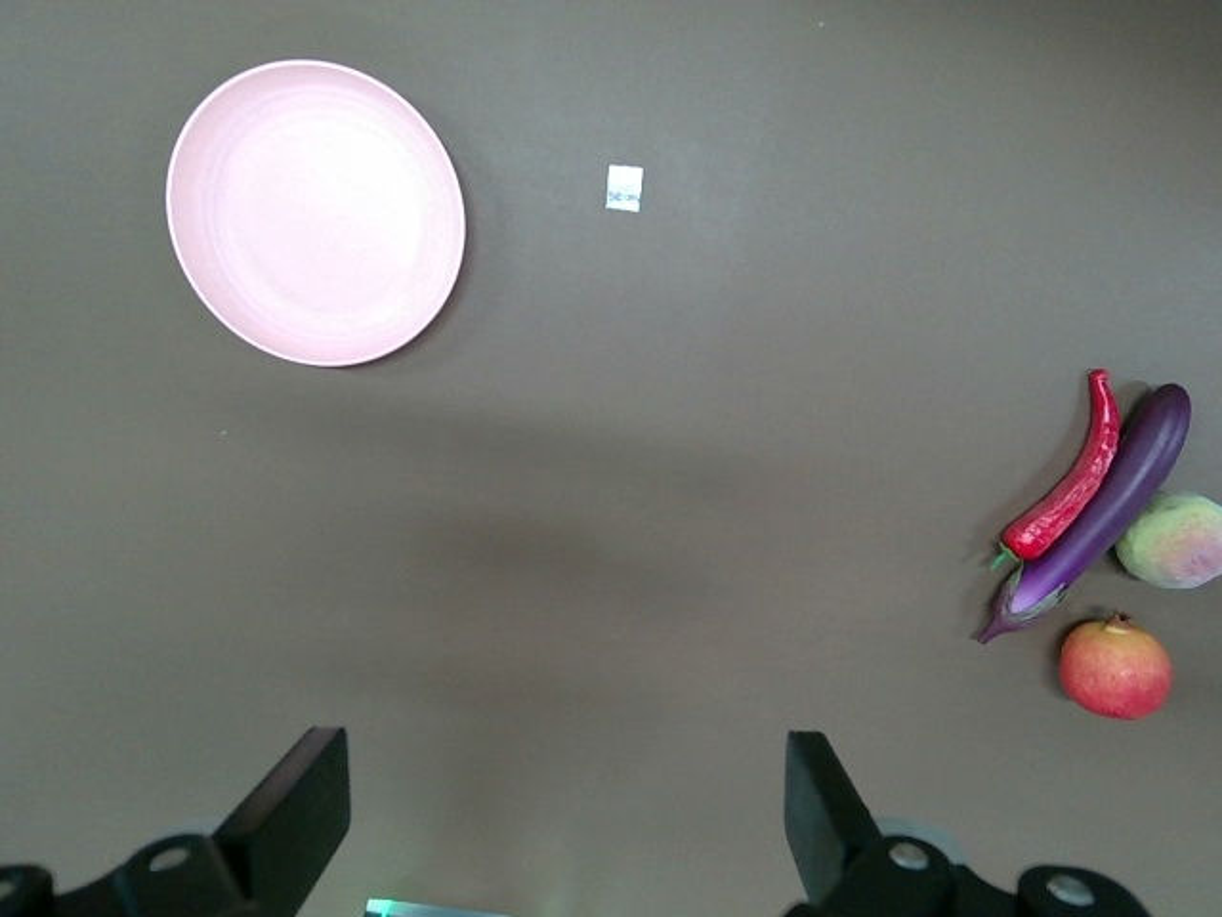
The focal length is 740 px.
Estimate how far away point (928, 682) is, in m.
0.638
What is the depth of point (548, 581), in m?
0.600
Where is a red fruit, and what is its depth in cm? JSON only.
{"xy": [1114, 667], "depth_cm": 58.2}
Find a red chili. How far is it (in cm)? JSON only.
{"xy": [1033, 533], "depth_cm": 58.2}
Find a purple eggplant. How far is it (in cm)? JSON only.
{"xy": [1156, 434], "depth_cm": 55.8}
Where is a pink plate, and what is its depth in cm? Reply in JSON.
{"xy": [316, 214], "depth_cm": 52.1}
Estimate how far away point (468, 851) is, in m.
0.660
